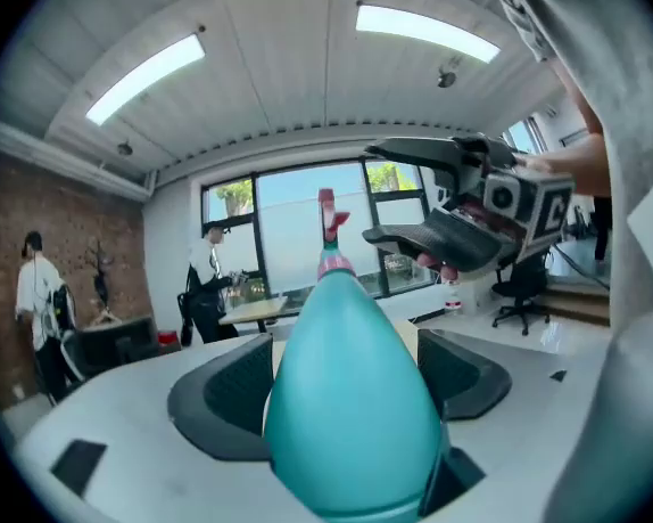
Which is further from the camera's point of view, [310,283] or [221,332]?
[310,283]

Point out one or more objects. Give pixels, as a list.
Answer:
- bottle (350,415)

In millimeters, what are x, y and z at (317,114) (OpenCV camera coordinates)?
(-142, -1794, 1706)

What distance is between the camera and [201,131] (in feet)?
5.13

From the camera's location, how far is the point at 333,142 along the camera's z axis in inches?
81.01

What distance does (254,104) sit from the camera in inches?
54.49

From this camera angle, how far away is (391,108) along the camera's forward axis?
163.8 centimetres

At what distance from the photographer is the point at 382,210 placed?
2.39 m

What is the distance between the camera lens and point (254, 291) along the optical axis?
2489mm

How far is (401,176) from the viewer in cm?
238.7

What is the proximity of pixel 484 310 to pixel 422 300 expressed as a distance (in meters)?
0.85

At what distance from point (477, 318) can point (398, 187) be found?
86.93 inches

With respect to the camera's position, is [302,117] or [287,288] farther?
[287,288]

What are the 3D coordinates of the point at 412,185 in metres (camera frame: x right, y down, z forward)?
(1.360, -1.218, 2.388)

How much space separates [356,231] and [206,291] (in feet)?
6.45

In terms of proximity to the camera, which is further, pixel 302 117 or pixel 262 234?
pixel 262 234

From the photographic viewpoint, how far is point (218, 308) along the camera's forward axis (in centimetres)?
157.2

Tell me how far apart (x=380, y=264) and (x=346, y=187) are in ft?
4.13
